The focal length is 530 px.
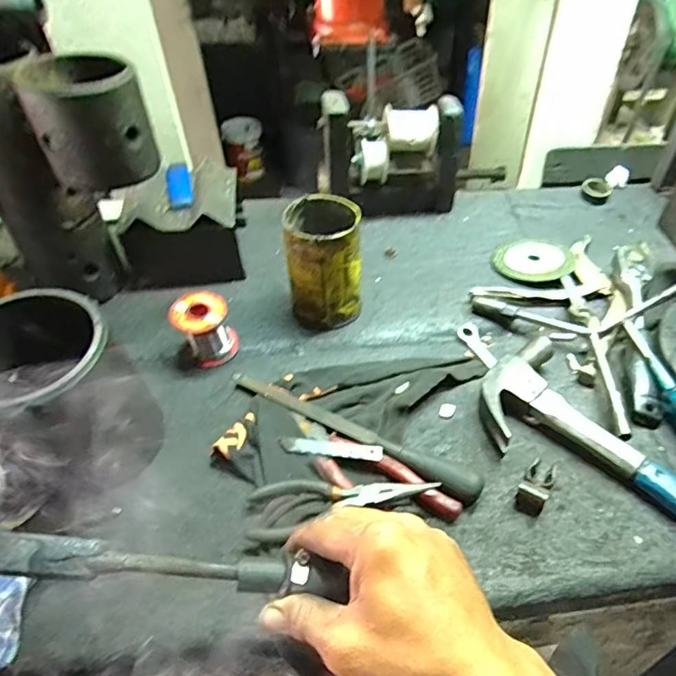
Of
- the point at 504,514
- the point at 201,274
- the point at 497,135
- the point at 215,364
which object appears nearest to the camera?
the point at 504,514

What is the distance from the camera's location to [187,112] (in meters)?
0.997

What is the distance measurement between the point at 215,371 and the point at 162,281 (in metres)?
0.144

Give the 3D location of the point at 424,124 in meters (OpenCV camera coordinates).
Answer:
(0.108, -0.251, 0.660)

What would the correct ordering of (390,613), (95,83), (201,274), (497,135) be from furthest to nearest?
(497,135), (201,274), (95,83), (390,613)

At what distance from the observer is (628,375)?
0.494 metres

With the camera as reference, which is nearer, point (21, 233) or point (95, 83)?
point (95, 83)

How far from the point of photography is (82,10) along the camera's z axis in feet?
2.370

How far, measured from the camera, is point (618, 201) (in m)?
0.758

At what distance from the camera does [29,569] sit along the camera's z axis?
283 millimetres

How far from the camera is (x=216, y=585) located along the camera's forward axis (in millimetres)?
381

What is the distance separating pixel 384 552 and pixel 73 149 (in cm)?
41.3

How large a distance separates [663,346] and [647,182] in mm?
403

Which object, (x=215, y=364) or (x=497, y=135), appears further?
(x=497, y=135)

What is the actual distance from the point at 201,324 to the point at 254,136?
2.290 m

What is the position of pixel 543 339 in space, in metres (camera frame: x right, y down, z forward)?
(0.206, 0.003, 0.509)

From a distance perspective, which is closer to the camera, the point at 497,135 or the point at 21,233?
the point at 21,233

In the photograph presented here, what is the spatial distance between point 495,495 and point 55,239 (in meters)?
0.487

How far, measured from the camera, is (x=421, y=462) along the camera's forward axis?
1.420ft

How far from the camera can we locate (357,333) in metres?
0.575

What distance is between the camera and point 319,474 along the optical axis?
441 mm

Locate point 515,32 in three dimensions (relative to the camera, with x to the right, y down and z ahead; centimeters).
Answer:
(34.0, -56.8, 103.9)

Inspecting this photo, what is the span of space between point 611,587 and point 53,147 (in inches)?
22.23
